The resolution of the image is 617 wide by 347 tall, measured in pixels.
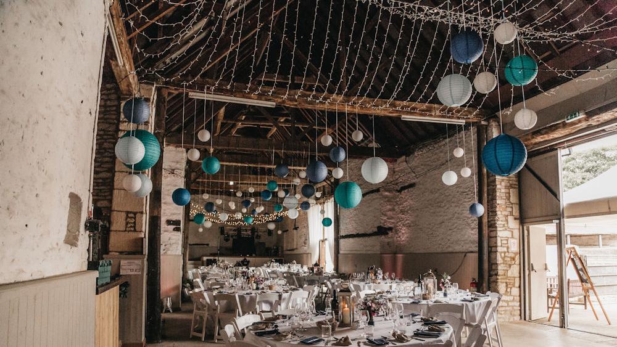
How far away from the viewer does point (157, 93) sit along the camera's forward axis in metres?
7.56

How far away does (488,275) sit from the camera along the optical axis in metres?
8.48

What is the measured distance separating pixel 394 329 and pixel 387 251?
8.89 meters

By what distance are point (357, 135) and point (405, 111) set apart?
101 cm

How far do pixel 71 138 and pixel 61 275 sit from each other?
0.90 meters

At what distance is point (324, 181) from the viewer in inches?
672

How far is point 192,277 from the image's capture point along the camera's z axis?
12.4m

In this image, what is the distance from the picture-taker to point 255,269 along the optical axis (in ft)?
45.2

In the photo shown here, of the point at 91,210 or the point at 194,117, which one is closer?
the point at 91,210

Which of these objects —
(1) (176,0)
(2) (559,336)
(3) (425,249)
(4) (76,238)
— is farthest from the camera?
(3) (425,249)

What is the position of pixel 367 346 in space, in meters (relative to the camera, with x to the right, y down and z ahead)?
(0.41, 1.20, 3.16)

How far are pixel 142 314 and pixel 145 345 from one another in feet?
1.51

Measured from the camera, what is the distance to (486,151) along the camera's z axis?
4.47m

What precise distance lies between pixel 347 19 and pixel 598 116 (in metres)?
5.29

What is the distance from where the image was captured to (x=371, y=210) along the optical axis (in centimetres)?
1317

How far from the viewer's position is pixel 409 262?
11.3 m

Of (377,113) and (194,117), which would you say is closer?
(377,113)

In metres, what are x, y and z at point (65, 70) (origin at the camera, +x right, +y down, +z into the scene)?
(-1.54, -0.65, 2.88)

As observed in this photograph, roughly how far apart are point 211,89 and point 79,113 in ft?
14.0

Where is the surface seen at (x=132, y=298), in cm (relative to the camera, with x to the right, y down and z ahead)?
(-252, 179, 649)

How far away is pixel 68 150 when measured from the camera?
9.91ft

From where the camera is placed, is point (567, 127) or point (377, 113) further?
point (377, 113)

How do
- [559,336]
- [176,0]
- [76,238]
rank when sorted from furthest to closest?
[559,336]
[176,0]
[76,238]
